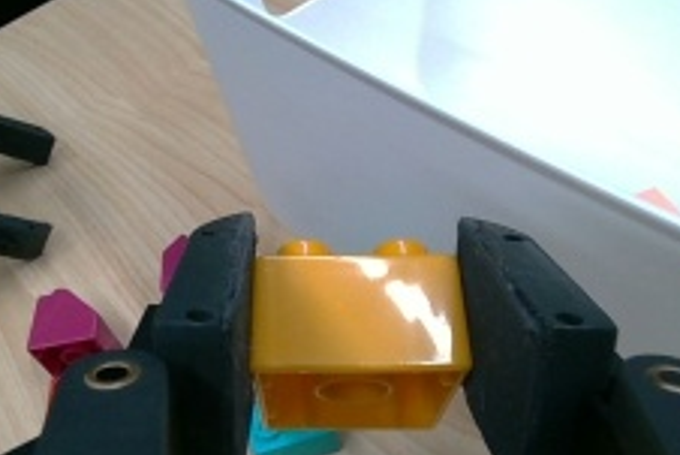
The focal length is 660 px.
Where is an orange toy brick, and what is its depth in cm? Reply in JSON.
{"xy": [353, 338], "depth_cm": 9.7}
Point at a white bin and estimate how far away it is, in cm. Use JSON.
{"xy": [573, 191], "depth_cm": 12.9}
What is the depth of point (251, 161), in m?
0.296
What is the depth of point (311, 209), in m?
0.268
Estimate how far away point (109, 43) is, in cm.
49.7
